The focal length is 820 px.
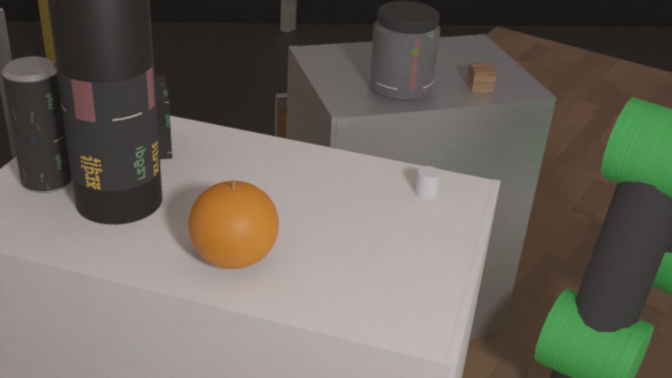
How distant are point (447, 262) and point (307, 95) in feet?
1.233

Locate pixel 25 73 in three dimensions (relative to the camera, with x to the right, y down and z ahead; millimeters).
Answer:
(-297, -110, 784)

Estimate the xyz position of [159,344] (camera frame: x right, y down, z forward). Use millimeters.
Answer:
(-165, 146, 767)

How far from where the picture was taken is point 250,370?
74.9 centimetres

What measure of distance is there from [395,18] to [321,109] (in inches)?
5.69

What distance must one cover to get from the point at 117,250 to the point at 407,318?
0.282 m

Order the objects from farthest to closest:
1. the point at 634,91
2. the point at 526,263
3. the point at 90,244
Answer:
the point at 634,91 → the point at 526,263 → the point at 90,244

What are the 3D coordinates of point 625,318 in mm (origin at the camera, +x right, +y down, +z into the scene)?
(345, 155, 978)

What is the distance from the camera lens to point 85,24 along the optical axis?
0.700 meters

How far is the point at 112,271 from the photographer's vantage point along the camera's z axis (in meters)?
0.753

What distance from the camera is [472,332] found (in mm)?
1254

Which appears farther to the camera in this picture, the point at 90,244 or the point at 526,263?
the point at 526,263

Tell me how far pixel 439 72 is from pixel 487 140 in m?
0.119

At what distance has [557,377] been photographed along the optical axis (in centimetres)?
105.0

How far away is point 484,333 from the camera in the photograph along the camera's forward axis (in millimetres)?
1262

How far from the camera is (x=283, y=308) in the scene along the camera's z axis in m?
0.723

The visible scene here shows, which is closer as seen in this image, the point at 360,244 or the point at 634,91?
the point at 360,244

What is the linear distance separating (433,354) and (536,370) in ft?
1.915

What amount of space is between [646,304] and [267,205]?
861mm

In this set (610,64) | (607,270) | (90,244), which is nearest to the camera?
(90,244)

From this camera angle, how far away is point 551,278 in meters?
1.400

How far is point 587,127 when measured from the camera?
188.3 centimetres

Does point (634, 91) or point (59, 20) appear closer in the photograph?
point (59, 20)
